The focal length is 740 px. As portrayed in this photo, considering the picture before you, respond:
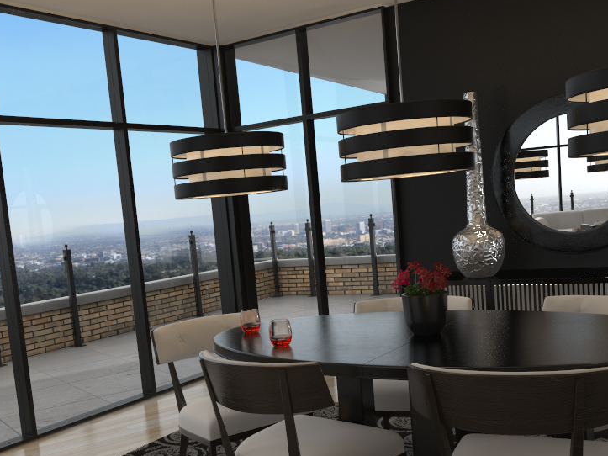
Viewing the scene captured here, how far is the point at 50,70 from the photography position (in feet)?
16.4

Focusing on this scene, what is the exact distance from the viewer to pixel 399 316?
140 inches

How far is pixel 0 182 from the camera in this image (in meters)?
4.55

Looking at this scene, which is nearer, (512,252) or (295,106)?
(512,252)

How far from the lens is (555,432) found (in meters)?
2.13

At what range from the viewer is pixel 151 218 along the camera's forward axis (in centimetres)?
571

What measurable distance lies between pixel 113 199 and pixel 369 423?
9.64 ft

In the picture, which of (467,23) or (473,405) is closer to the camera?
(473,405)

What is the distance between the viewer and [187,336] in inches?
147

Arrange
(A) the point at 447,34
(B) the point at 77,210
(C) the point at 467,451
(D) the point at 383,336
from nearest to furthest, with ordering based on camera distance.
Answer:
(C) the point at 467,451 < (D) the point at 383,336 < (B) the point at 77,210 < (A) the point at 447,34

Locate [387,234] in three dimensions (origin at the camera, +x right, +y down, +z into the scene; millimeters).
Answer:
(640, 53, 5780)

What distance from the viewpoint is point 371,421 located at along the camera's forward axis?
324 cm

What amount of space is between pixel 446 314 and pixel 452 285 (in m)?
1.94

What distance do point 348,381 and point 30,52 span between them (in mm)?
3154

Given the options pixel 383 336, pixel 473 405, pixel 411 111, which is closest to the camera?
pixel 473 405

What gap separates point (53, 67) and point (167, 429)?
8.26ft

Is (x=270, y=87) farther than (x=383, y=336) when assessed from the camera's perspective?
Yes

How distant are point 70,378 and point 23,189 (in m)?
1.29

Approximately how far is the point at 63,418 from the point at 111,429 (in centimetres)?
39

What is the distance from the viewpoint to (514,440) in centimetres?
260

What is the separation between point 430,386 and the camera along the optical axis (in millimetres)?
2266

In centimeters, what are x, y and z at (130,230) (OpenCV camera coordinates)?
(-129, 2, 550)

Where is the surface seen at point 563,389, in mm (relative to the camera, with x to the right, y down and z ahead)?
(732, 458, 2093)
